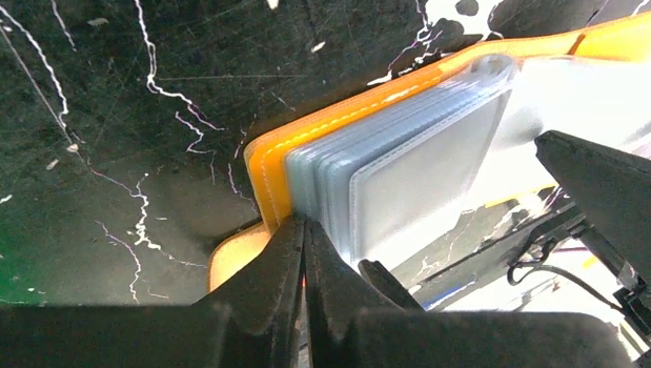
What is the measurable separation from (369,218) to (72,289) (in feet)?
0.285

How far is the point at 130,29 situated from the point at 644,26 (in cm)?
14.2

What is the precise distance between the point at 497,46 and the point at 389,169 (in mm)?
47

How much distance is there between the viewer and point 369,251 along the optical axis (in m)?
0.157

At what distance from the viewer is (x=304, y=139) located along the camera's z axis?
4.59 inches

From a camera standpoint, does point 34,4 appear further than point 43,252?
No

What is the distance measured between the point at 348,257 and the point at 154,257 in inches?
2.40

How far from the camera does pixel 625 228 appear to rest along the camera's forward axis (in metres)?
0.159

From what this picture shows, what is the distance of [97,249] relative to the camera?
0.376 feet

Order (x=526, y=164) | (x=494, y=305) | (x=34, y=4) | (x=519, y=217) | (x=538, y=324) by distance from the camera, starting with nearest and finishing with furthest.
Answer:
(x=538, y=324), (x=34, y=4), (x=526, y=164), (x=519, y=217), (x=494, y=305)

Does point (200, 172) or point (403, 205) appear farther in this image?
point (403, 205)

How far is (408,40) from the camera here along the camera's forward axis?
11.3cm

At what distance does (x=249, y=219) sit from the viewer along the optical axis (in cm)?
14.1

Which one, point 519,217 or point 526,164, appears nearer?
point 526,164

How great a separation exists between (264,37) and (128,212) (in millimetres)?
55

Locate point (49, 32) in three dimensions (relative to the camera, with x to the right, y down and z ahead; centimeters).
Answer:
(-4.3, -2.3, 6.7)

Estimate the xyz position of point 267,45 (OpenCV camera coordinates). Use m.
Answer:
(-0.012, -0.028, 0.091)

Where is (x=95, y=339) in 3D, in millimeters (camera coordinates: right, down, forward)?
(-16, 11, 32)

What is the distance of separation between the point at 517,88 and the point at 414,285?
0.781 ft

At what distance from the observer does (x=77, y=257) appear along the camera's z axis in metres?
0.113

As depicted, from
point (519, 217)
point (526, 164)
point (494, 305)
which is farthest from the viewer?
point (494, 305)

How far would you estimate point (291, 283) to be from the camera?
0.091 meters

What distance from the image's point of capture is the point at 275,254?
10.6 cm
